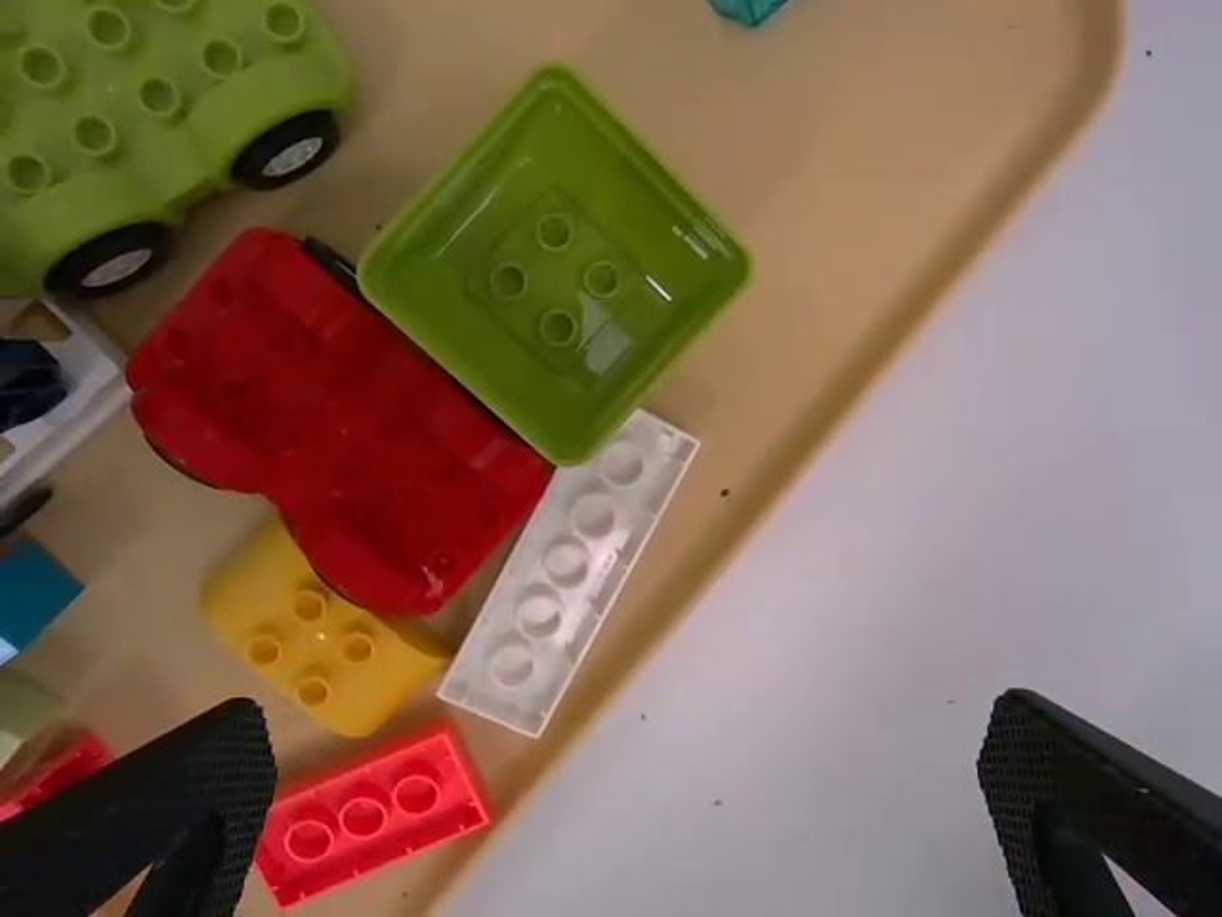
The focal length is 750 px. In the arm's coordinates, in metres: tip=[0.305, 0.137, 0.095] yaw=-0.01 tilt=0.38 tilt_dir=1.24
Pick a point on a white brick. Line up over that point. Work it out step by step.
White brick: pixel (568, 574)
Where the gripper would land: (580, 551)
Gap right in the image ≈ -0.004 m
Gap up in the image ≈ -0.006 m
Image right, in the arm's axes = (cos(yaw), sin(yaw)) = (cos(-0.01), sin(-0.01)) = (1.000, -0.010)
Image up, in the arm's axes = (-sin(yaw), cos(yaw)) = (0.010, 1.000)
Move = gap right * image right + gap up * image up = -0.004 * (1.000, -0.010) + (-0.006) * (0.010, 1.000) = (-0.004, -0.006) m
Goal = tip + move = (0.305, 0.137) + (-0.004, -0.006) = (0.301, 0.131) m
Distance to move = sqrt((-0.004)^2 + (-0.006)^2) = 0.007 m
Already lined up (within 0.02 m)? 0.007 < 0.02, so yes
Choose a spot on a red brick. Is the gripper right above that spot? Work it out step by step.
Red brick: pixel (375, 814)
Where the gripper would land: (580, 551)
Gap right in the image ≈ -0.059 m
Gap up in the image ≈ -0.077 m
Image right, in the arm's axes = (cos(yaw), sin(yaw)) = (cos(-0.01), sin(-0.01)) = (1.000, -0.010)
Image up, in the arm's axes = (-sin(yaw), cos(yaw)) = (0.010, 1.000)
Move = gap right * image right + gap up * image up = -0.059 * (1.000, -0.010) + (-0.077) * (0.010, 1.000) = (-0.060, -0.076) m
Goal = tip + move = (0.305, 0.137) + (-0.060, -0.076) = (0.245, 0.061) m
Distance to move = sqrt((-0.060)^2 + (-0.076)^2) = 0.097 m
Lined up (within 0.02 m)? 0.097 >= 0.02, so no
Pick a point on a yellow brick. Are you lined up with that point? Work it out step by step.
Yellow brick: pixel (316, 639)
Where the gripper would land: (580, 551)
Gap right in the image ≈ -0.069 m
Gap up in the image ≈ -0.020 m
Image right, in the arm's axes = (cos(yaw), sin(yaw)) = (cos(-0.01), sin(-0.01)) = (1.000, -0.010)
Image up, in the arm's axes = (-sin(yaw), cos(yaw)) = (0.010, 1.000)
Move = gap right * image right + gap up * image up = -0.069 * (1.000, -0.010) + (-0.020) * (0.010, 1.000) = (-0.069, -0.019) m
Goal = tip + move = (0.305, 0.137) + (-0.069, -0.019) = (0.236, 0.118) m
Distance to move = sqrt((-0.069)^2 + (-0.019)^2) = 0.072 m
Lined up (within 0.02 m)? 0.072 >= 0.02, so no
